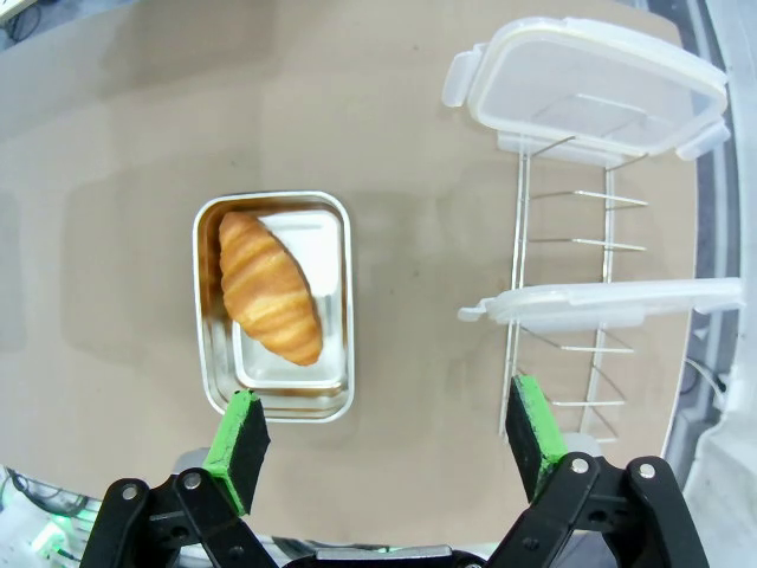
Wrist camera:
Prompt: For an observer opposite the camera and looking at it, does the lid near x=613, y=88 appear to the right of the golden croissant?
Response: no

Prompt: After a left-right flip of the image, is the lid to the left or right of the golden croissant?
Response: left

